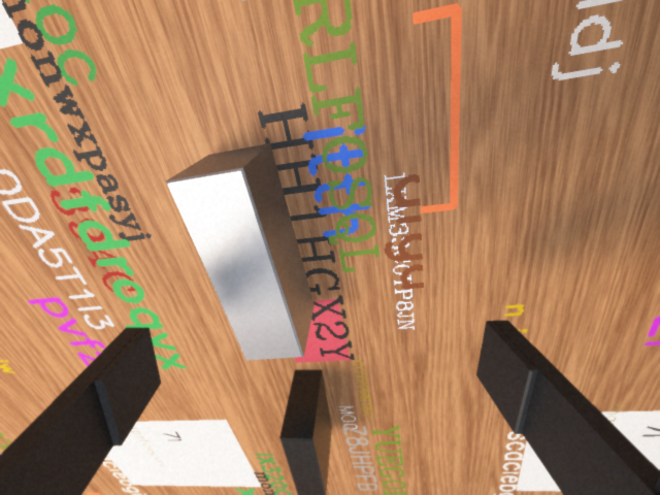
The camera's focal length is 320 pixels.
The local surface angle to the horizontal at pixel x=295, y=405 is 90 degrees.
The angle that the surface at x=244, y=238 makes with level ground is 0 degrees.
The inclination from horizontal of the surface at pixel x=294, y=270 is 90 degrees.
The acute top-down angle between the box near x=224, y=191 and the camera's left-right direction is 79 degrees.
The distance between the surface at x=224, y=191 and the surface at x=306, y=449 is 0.13 m.
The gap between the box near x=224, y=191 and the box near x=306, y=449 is 0.05 m.
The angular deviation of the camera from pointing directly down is 30 degrees.
